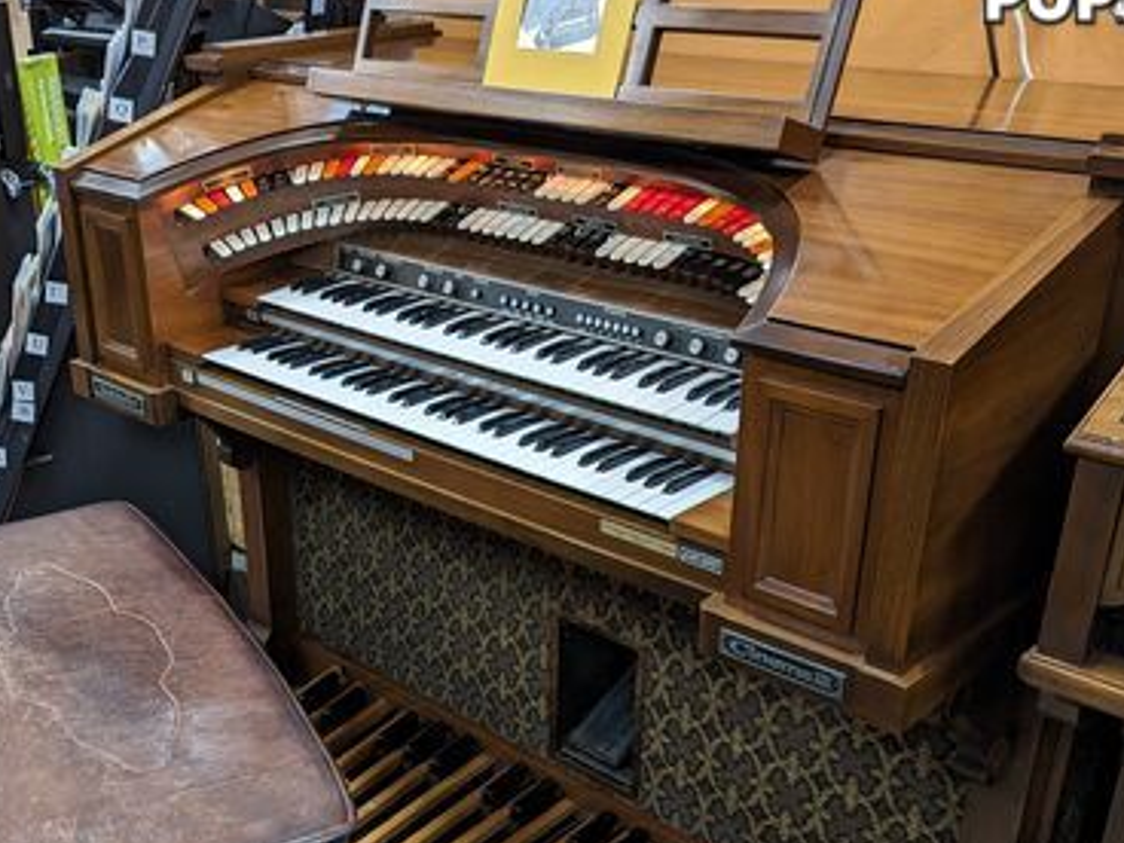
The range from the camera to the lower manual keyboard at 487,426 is 2.30 metres.
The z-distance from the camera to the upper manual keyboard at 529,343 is 2.38 metres.
